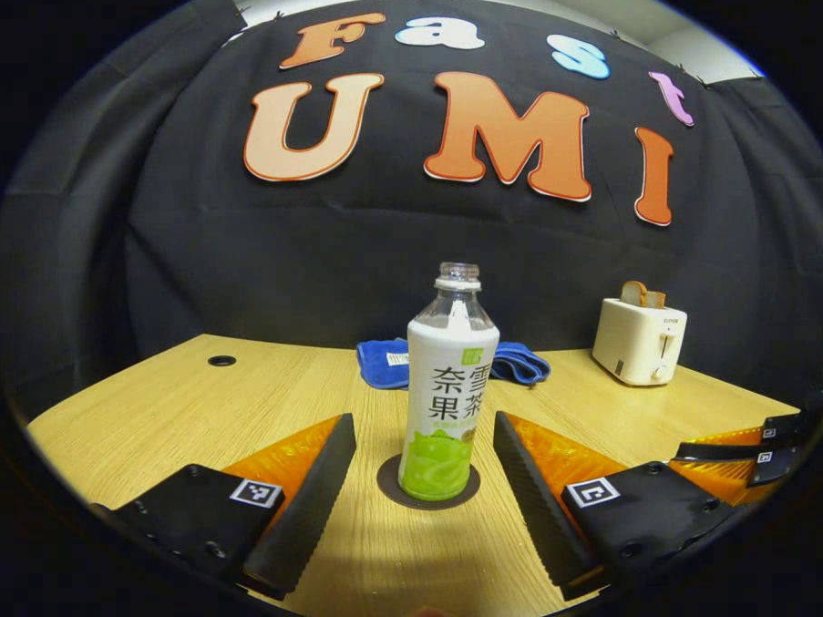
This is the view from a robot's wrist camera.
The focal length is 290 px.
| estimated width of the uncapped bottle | 0.051 m. |
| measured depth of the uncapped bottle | 0.174 m. |
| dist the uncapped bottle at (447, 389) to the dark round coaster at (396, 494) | 0.145 m. |
